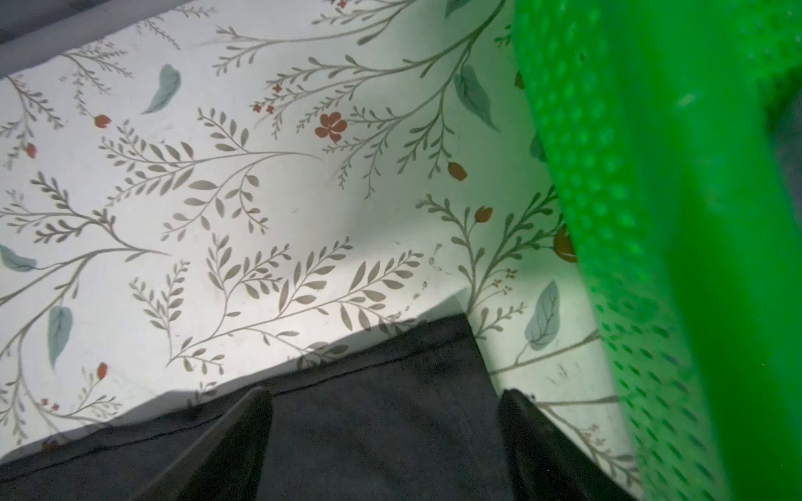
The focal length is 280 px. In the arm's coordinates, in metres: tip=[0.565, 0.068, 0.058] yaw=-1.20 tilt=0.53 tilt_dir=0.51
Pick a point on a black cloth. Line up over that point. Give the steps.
Black cloth: pixel (385, 428)
Going straight down, the gripper lands at: (392, 358)
Offset right in the picture ≈ -0.004 m
Offset up in the picture ≈ -0.033 m
Picture right, in the arm's axes = (cos(yaw), sin(yaw)) = (cos(-1.20), sin(-1.20)) = (0.362, -0.932)
Picture up, in the arm's axes = (-sin(yaw), cos(yaw)) = (0.932, 0.362)
Move = offset right × picture right + offset up × picture up = -0.004 × (0.362, -0.932) + (-0.033) × (0.932, 0.362) = (-0.032, -0.008) m
New position = tip + move = (0.565, 0.068) + (-0.032, -0.008) = (0.533, 0.060) m
Distance to move = √((-0.032)² + (-0.008)²) = 0.033 m
Lined up already (within 0.02 m)? 0.033 ≥ 0.02, so no
